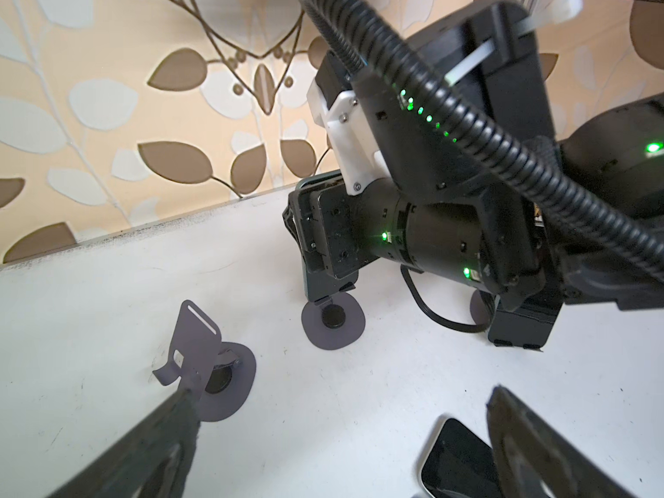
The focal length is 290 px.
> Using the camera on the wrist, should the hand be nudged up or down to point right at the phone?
down
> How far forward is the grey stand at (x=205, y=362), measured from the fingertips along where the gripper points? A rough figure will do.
131 millimeters
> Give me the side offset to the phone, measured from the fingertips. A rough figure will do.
right 108 millimeters
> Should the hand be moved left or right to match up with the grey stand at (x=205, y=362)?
left
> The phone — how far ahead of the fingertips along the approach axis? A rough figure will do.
91 millimeters
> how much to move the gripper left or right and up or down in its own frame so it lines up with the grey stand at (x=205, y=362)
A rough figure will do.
left 126 millimeters and down 128 millimeters
